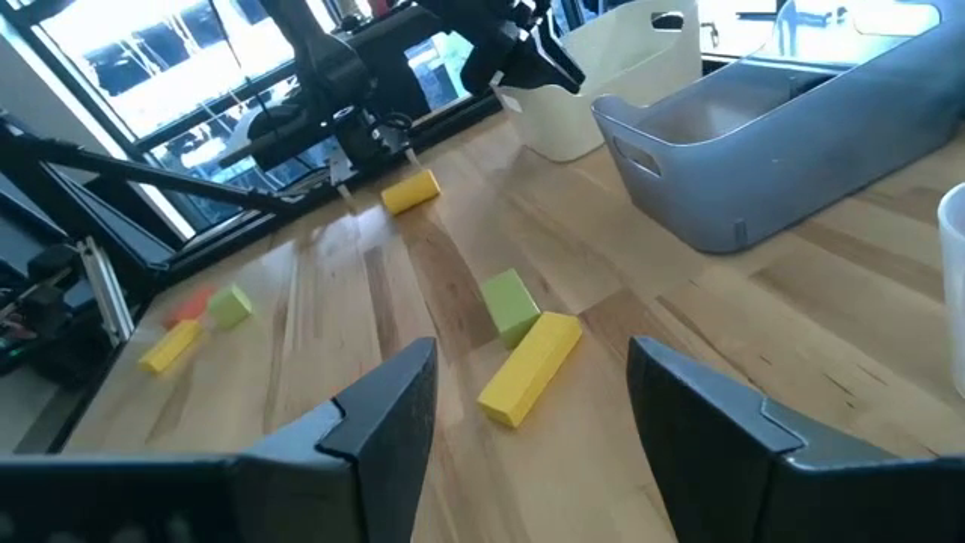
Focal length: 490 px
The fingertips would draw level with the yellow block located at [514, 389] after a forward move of 5.2 inches.
